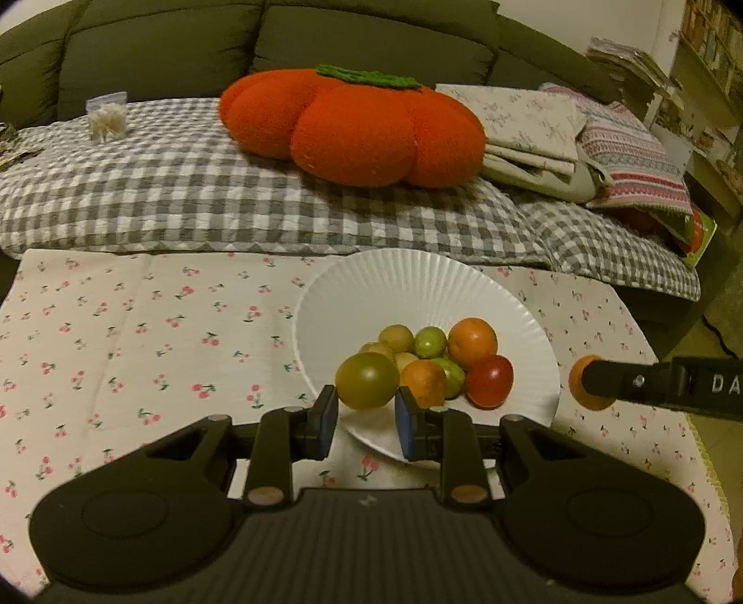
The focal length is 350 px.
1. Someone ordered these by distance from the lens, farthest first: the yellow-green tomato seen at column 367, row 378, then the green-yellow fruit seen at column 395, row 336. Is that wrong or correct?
Wrong
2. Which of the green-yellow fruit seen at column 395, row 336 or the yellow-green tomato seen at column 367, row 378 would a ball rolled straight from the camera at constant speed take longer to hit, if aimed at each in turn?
The green-yellow fruit
